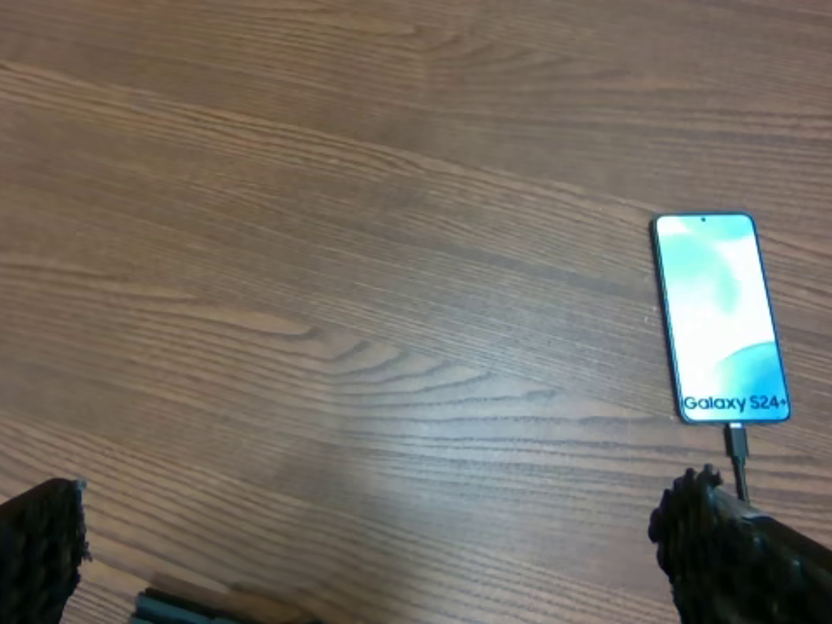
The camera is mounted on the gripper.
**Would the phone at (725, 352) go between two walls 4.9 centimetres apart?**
No

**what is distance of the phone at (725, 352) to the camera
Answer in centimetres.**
Roughly 40 centimetres

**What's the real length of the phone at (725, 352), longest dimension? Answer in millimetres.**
Roughly 156 millimetres

